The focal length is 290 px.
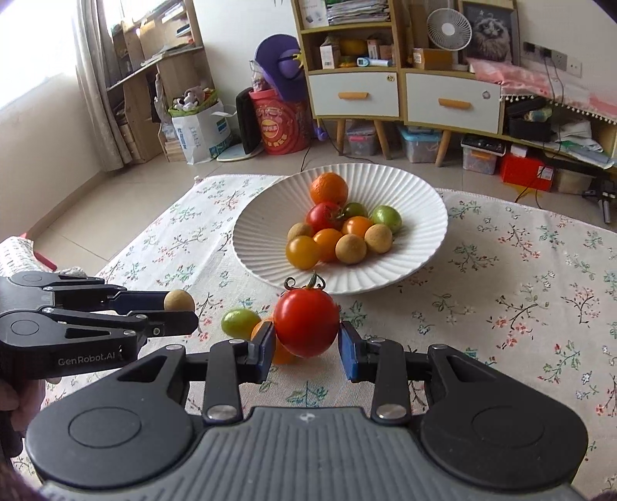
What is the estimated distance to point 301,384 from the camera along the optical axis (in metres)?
0.191

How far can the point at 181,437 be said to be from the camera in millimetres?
45

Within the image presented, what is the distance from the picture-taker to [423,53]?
727 mm

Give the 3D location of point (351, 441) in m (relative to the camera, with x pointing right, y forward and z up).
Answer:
(0.009, 0.048, -0.035)

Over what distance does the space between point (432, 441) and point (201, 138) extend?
63.95 inches

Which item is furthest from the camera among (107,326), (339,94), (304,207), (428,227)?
(339,94)

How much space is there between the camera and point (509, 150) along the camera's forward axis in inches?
32.75

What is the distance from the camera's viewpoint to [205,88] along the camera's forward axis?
4.867 feet

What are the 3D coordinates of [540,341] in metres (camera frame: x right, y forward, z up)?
(0.190, 0.167, -0.065)

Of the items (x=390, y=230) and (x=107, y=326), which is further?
(x=390, y=230)

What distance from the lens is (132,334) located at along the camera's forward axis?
12.4 centimetres

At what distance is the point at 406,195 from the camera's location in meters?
0.285

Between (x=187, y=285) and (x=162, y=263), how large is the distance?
7.0 centimetres

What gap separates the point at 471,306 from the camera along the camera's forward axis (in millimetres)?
211

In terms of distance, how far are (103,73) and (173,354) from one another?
2.382 meters

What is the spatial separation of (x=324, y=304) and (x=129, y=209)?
1.523m

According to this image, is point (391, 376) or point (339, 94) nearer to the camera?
point (391, 376)

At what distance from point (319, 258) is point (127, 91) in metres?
2.165

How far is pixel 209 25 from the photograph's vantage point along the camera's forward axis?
1.148 m

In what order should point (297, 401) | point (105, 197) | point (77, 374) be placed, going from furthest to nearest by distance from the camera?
point (105, 197), point (297, 401), point (77, 374)

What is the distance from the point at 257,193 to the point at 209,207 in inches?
3.05

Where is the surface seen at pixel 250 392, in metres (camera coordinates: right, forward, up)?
(-0.041, 0.193, -0.097)

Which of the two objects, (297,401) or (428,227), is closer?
(297,401)
